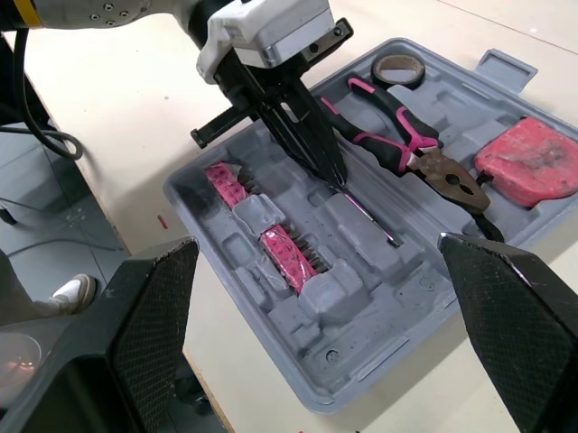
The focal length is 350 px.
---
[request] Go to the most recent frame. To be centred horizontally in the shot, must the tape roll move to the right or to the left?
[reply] Left
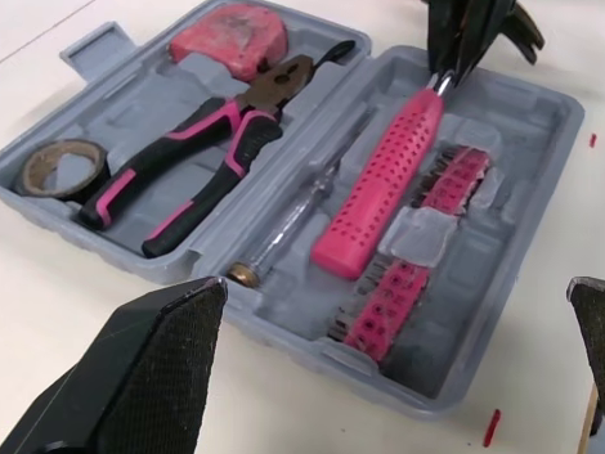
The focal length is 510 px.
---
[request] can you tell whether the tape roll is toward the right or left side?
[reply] Left
